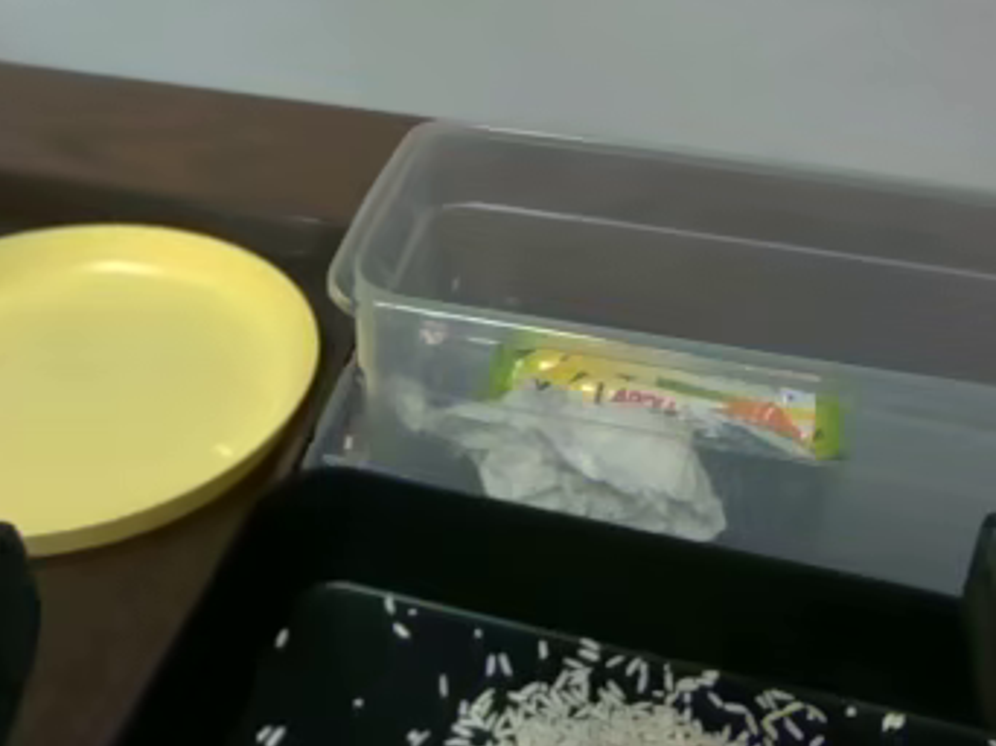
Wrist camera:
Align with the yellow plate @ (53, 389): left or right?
Left.
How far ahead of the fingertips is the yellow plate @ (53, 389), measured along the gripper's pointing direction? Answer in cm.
About 23.4 centimetres.
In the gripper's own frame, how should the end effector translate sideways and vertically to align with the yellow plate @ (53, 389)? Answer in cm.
16.5 centimetres to the left, 12.4 centimetres down.
